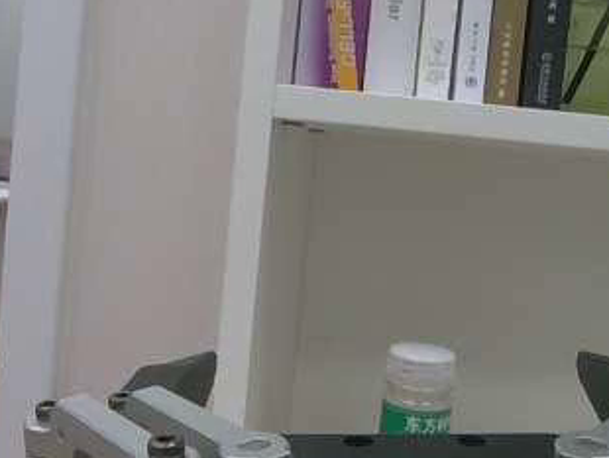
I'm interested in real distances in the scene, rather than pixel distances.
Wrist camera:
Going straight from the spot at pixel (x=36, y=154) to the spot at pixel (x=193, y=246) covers 14.9 cm.
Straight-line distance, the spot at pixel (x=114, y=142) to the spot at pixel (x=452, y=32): 31.7 cm.
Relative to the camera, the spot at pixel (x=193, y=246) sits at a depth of 59.4 cm.
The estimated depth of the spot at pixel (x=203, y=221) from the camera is 59.1 cm.
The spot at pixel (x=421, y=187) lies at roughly 55.9 cm from the camera.
